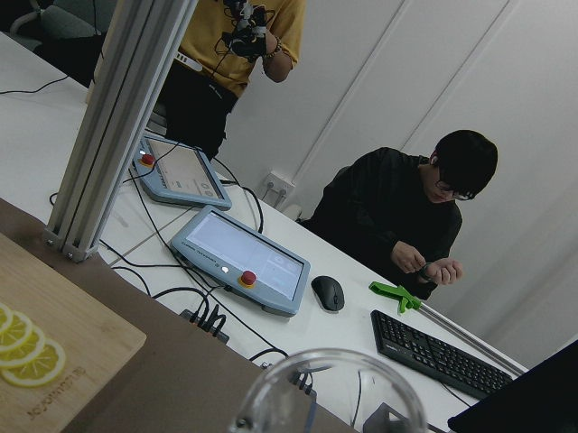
From the camera's point of view, which is nearer: point x=287, y=160 or point x=172, y=295? point x=172, y=295
What's the camera's distance to point x=134, y=407 in centimetres? Round it. Don't use digits. forty-five centimetres
Estimate the camera's range to point x=244, y=118. (Unit: centimetres) Round it. Don't use digits. two hundred forty-three centimetres
How far is point x=244, y=118 away from point x=172, y=295 in centimetres? Round it. Don't use digits. one hundred eighty-one centimetres
Say how far point x=287, y=136 is from point x=330, y=348. (Unit: centimetres) Round it. Don't use digits. one hundred seventy-three centimetres
Who's farther from the camera here, point x=287, y=136 or point x=330, y=348? point x=287, y=136
Camera distance of point x=482, y=321 in centimetres? Round it. Don't use digits. two hundred twenty-seven centimetres
Measure how far point x=482, y=321 and point x=134, y=407 are from each other. (Unit: centimetres) Round it. Don't use digits. two hundred twenty-two centimetres
